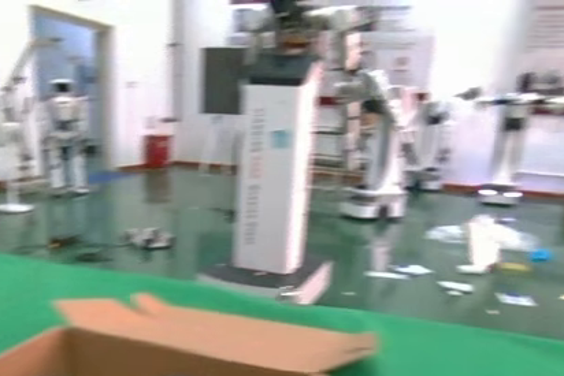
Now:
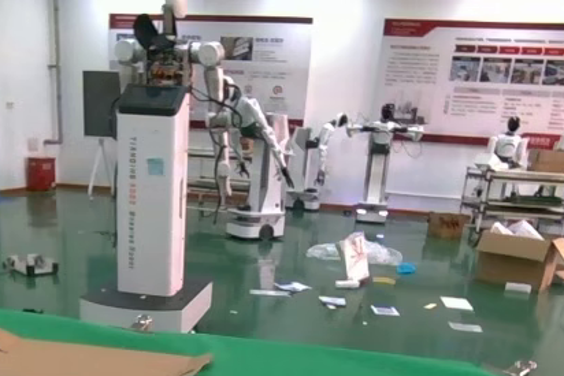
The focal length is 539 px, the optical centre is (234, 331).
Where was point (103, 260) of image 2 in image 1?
[214, 236]
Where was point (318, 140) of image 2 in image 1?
[441, 115]
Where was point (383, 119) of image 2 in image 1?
[520, 90]
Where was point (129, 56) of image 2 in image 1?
[258, 25]
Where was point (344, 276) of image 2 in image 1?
[469, 261]
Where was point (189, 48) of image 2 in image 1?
[318, 14]
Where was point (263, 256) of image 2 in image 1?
[378, 237]
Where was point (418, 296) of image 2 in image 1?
[555, 285]
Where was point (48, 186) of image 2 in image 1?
[162, 164]
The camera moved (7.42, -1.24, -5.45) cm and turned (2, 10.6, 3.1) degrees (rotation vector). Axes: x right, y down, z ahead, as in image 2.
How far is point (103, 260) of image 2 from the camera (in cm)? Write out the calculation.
Match in image 1: (214, 236)
Lens distortion: small
Without the rotation = (214, 236) rotated by (-2, -10.6, -3.1) degrees = (108, 257)
Parallax in x = 108 − 103 = 5 px, too small to triangulate
Depth ≈ 454.9 cm
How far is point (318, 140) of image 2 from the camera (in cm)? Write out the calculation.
Match in image 1: (441, 115)
Lens distortion: small
Without the rotation = (441, 115) rotated by (-2, -10.6, -3.1) degrees = (321, 139)
Parallax in x = 321 − 318 = 3 px, too small to triangulate
Depth ≈ 660.2 cm
